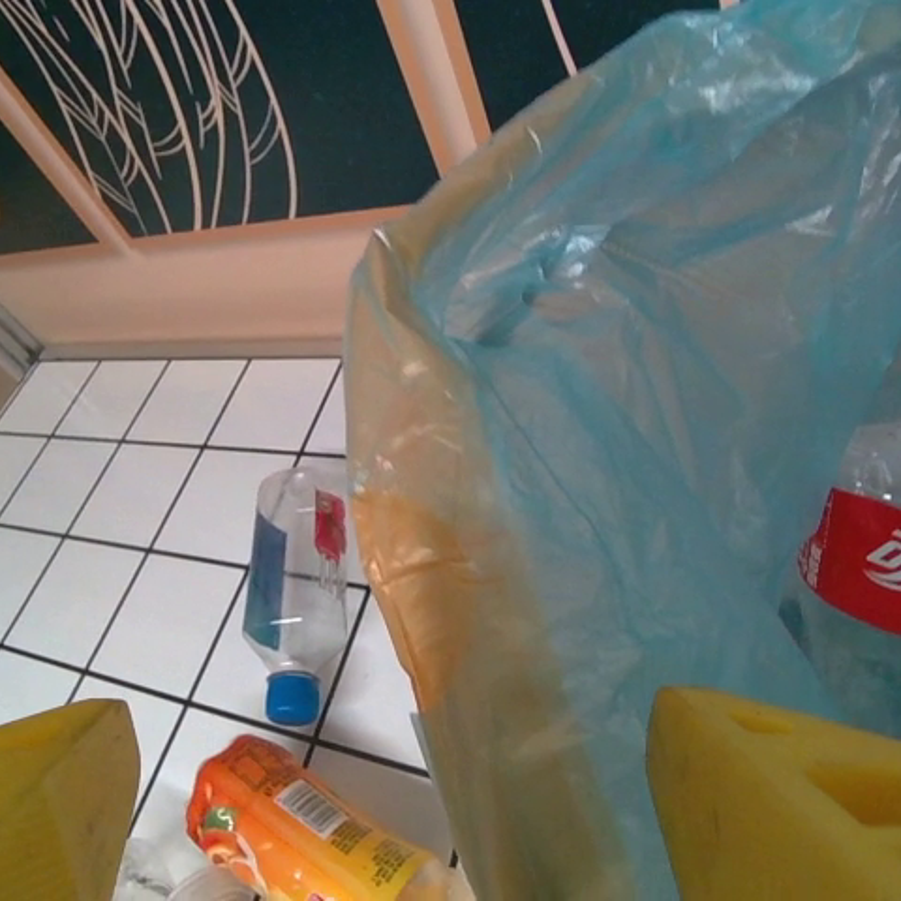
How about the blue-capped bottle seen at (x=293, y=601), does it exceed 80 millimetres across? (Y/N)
N
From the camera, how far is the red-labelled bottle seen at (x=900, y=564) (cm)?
22.5 centimetres
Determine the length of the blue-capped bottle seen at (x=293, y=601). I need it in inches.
6.7 inches
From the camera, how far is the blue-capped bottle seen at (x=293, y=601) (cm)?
43.6 centimetres
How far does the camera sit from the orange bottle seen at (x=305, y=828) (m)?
0.345 metres
